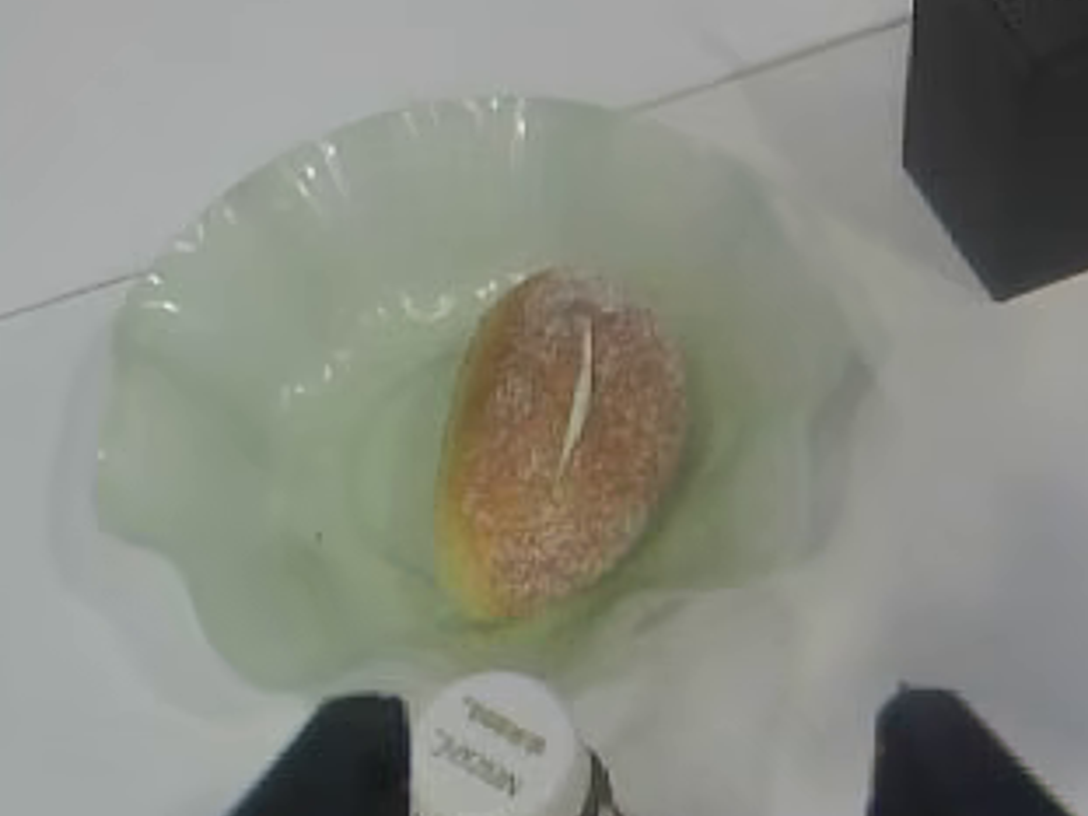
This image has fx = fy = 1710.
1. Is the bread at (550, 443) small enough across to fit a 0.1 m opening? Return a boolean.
true
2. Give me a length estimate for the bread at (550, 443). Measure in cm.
around 9.8 cm
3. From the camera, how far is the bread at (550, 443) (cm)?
around 46.7 cm
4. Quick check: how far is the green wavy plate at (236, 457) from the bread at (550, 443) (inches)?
around 4.4 in
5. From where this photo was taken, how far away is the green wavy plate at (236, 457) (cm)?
around 52.3 cm
